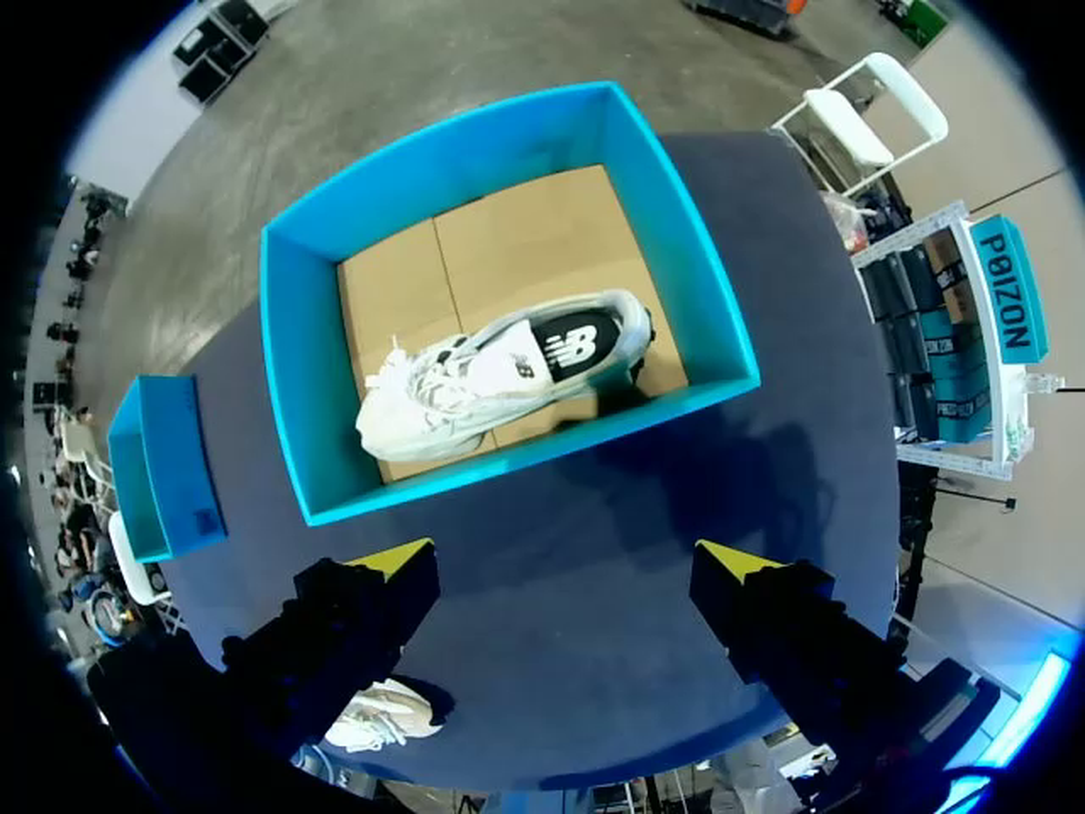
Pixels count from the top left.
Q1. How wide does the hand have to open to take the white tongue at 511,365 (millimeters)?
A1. From the image, the width of the white tongue at 511,365 is estimated at 45 millimeters.

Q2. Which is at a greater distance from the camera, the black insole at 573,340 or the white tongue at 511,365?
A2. Between the white tongue at 511,365 and the black insole at 573,340, the one that lies farther from the camera is the black insole.

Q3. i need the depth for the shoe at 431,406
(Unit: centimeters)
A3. The estimated depth of the shoe at 431,406 from the camera is 27.5 centimeters.

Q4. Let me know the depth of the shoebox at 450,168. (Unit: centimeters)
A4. The camera sees the shoebox at 450,168 at a depth of 28.4 centimeters.

